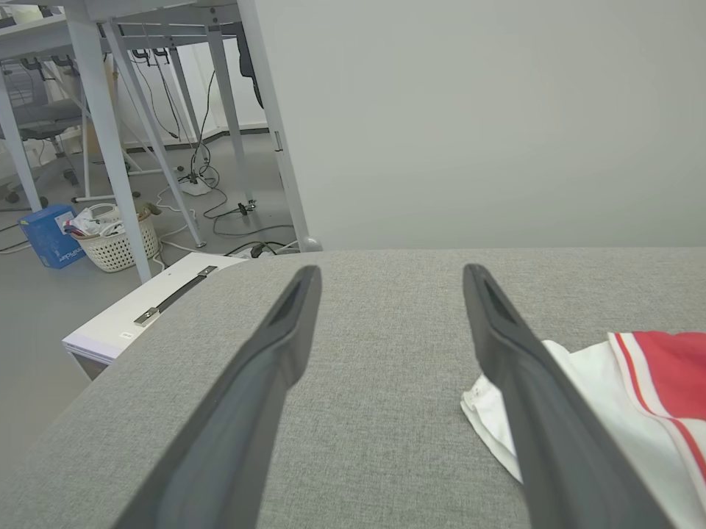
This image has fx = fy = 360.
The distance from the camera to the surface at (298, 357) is eight centimetres.
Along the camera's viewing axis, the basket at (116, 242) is one hundred twenty-two centimetres out.
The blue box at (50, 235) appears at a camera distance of one hundred thirty-one centimetres.
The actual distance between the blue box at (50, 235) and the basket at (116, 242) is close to thirty-one centimetres.
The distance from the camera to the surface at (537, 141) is fifty centimetres.
